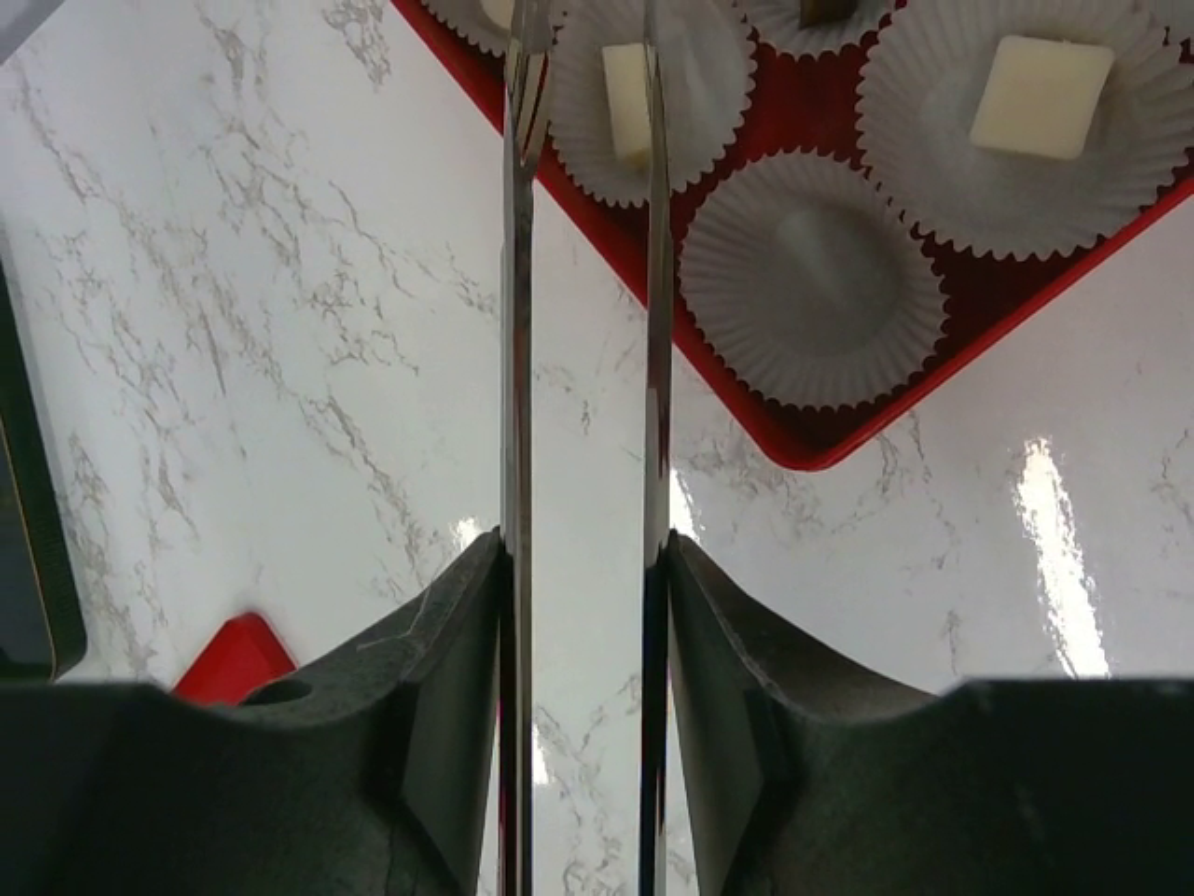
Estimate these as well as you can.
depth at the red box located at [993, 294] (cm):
19.6
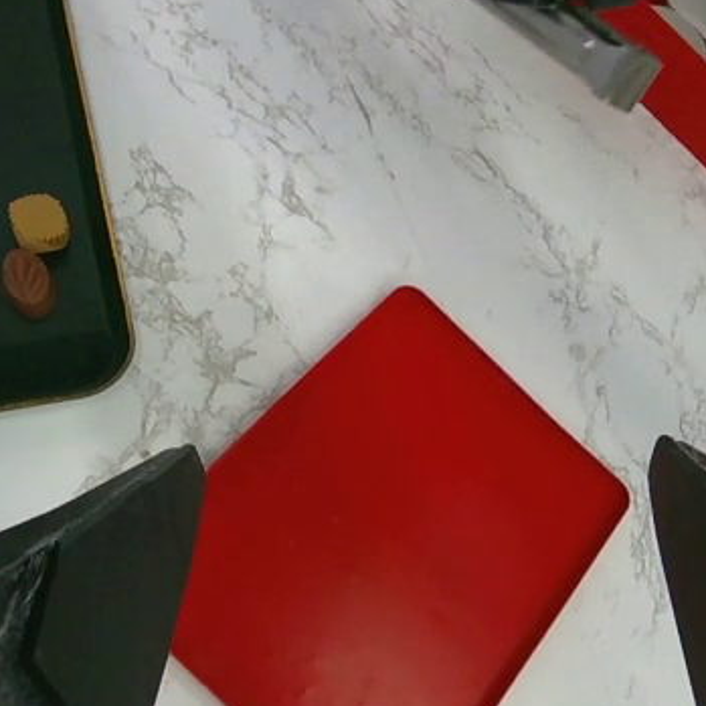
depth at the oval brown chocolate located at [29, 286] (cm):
40.7
